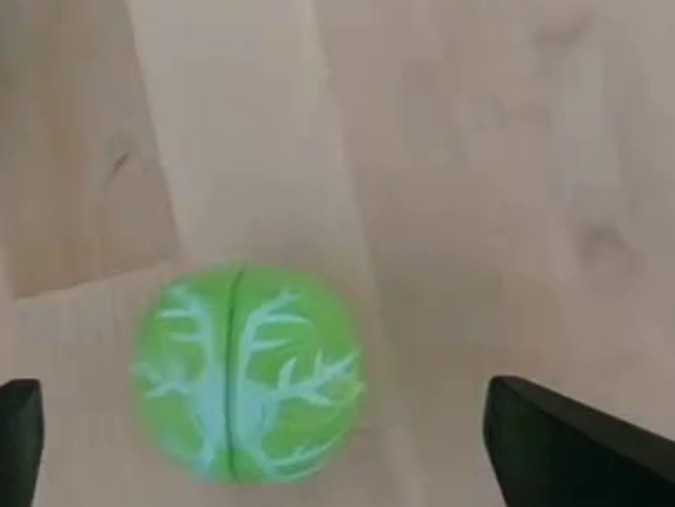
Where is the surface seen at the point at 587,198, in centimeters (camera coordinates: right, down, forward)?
(5.9, -1.3, 19.1)

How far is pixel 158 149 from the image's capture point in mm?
189

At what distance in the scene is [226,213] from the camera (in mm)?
189

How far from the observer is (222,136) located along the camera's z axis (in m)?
0.19

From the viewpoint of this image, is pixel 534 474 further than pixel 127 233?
No

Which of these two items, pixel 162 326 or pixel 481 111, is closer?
pixel 162 326

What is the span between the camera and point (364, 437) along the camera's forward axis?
18.9 cm

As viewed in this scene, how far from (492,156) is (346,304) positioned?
0.169ft

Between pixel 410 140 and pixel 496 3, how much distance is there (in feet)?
0.13

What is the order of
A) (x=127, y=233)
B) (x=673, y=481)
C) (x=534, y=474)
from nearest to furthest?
(x=673, y=481) < (x=534, y=474) < (x=127, y=233)

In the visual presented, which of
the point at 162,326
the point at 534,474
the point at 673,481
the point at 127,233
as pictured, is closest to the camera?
the point at 673,481

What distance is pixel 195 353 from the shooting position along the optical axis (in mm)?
149

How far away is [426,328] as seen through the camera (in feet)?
0.62

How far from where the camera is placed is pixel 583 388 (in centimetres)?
19.0

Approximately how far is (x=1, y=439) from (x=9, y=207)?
0.403 ft

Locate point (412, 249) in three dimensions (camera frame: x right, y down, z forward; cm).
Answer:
(1.8, -0.1, 19.0)

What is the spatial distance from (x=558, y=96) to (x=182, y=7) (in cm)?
9.8

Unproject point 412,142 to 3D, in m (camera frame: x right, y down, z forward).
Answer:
(0.018, -0.028, 0.190)

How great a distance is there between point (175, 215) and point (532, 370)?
98 mm

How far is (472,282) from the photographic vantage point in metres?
0.19

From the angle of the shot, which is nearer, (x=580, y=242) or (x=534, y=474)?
(x=534, y=474)

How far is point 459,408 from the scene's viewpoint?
0.19m

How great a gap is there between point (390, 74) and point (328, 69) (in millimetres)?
16
